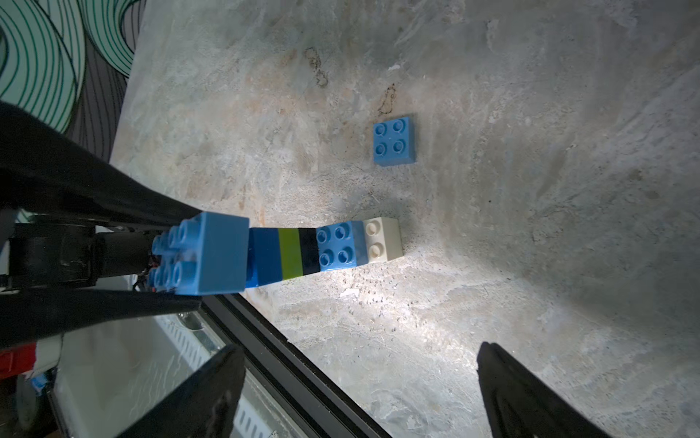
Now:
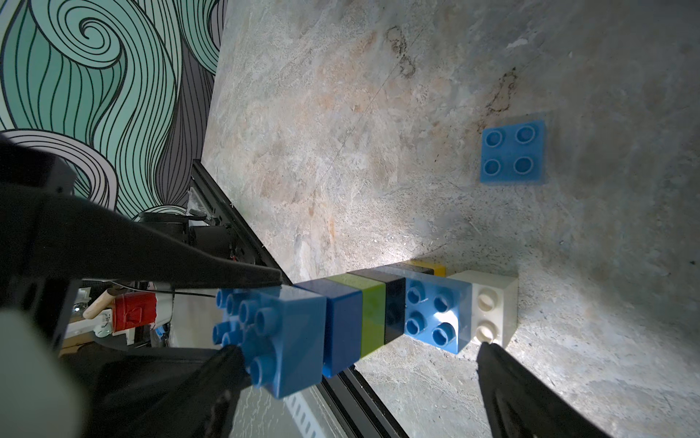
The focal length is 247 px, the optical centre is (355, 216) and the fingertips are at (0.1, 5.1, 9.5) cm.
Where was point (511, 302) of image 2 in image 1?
[393, 236]
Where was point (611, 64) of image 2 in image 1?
[445, 84]
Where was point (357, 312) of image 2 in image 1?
[274, 243]
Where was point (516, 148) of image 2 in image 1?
[393, 135]
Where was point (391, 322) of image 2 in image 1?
[309, 265]
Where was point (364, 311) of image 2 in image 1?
[281, 244]
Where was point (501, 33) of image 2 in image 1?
[384, 59]
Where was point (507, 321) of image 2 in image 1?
[391, 247]
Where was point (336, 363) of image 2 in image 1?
[259, 282]
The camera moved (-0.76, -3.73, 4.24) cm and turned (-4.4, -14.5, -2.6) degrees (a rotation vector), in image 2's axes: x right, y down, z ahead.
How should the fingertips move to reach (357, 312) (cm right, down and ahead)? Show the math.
Same point in image 1: (274, 243)
Lens distortion: small
With the camera's turn undone = (274, 243) rotated by (4.4, 14.5, 2.6) degrees = (339, 221)
Shift in y = 221 - 312 = -91 px
Pixels from centre = 221 - 216 = 5 px
Depth = (focal length · move down - pixels from centre · move ahead) / shift = (247 · (-3.73) - 5 · 4.24) / (-91) = (-921.31 - 21.2) / (-91) = -942.51 / (-91) = 10.4 cm
Right of the camera ≈ 0.1 cm
Down from the camera ≈ 3.8 cm
From the fingertips = (right, down, depth) - fingertips = (0.1, 3.8, 10.4) - (0.1, 5.1, 9.5) = (0.0, -1.3, 0.9) cm
If I closed now, would that point be between the fingertips? maybe
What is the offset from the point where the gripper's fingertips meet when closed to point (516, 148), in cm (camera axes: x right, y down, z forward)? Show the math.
Same point in image 1: (393, 135)
Lens distortion: small
With the camera's turn undone = (393, 135) rotated by (4.4, 14.5, 2.6) degrees = (468, 109)
Shift in x = 468 - 516 = -48 px
Pixels from centre = 468 - 355 = 113 px
Depth = (focal length · move right - pixels from centre · move ahead) / shift = (247 · (-0.76) - 113 · 4.24) / (-48) = (-187.72 - 479.12) / (-48) = -666.84 / (-48) = 13.9 cm
Right of the camera ≈ 9.0 cm
Down from the camera ≈ -3.6 cm
From the fingertips = (right, down, depth) - fingertips = (9.0, -3.6, 13.9) - (0.1, 5.1, 9.5) = (8.9, -8.7, 4.4) cm
If I closed now, would that point be between the fingertips? no
